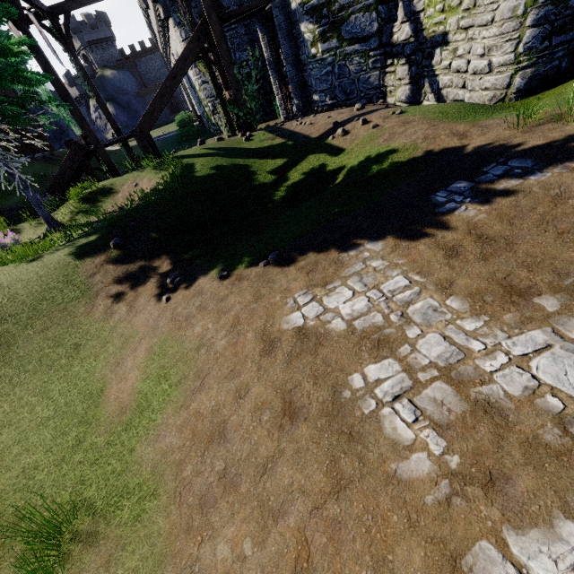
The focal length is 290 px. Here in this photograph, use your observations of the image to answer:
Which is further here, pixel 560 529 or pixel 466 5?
pixel 466 5

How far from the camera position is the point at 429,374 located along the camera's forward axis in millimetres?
2770

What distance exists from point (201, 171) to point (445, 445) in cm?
962

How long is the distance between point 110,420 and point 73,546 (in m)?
1.32

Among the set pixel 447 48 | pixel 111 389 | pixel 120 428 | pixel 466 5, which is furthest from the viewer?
pixel 447 48

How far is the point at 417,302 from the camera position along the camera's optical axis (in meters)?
3.47

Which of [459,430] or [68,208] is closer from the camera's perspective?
[459,430]

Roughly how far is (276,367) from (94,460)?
8.15 feet

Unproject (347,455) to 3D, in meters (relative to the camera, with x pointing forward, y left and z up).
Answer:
(2.46, -0.52, -1.44)

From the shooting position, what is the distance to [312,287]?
430cm

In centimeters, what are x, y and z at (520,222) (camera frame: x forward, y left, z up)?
(385, -313, 86)

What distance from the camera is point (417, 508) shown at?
205 cm

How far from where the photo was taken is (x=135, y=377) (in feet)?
14.1

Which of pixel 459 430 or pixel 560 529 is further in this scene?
pixel 459 430

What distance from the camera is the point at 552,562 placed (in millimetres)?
1670

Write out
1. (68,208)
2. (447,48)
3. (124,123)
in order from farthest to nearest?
(124,123), (68,208), (447,48)

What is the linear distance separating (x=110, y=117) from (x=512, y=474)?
67.7ft

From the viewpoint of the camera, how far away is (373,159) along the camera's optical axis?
7055 millimetres

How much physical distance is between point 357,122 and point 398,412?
8.91m

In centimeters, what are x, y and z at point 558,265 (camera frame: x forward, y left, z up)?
(322, -305, 24)

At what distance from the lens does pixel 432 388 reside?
2.66 m

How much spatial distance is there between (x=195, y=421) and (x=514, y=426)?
3082mm

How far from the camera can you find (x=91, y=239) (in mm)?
7590
